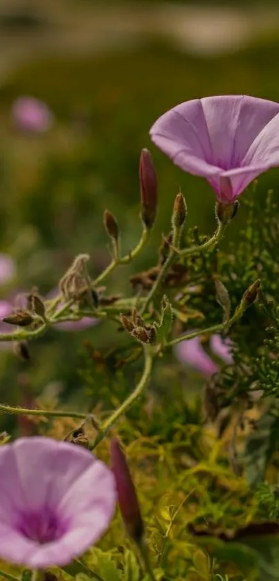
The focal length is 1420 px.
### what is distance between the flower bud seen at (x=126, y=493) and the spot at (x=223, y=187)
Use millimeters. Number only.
99

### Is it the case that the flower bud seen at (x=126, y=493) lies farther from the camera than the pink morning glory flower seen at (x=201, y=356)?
No

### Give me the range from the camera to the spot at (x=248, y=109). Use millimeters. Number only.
399

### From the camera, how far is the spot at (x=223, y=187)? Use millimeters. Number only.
395

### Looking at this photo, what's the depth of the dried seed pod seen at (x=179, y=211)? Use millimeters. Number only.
414

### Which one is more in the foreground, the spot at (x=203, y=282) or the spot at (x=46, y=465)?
spot at (x=46, y=465)

